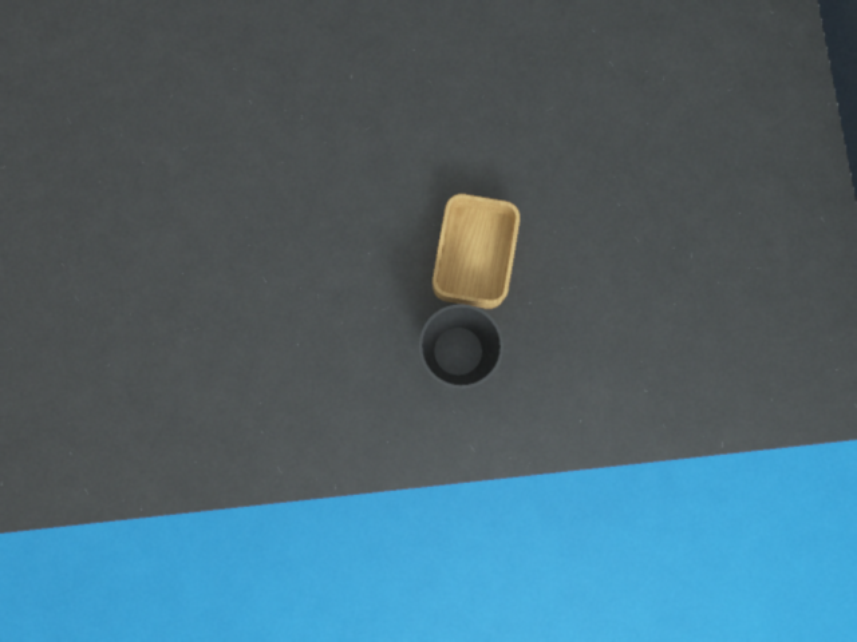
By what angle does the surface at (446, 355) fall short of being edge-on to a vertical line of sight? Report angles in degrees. 90
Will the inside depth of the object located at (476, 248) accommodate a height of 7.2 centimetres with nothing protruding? No
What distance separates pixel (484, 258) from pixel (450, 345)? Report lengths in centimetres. 10.8
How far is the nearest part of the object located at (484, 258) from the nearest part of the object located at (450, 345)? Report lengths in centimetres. 1.9
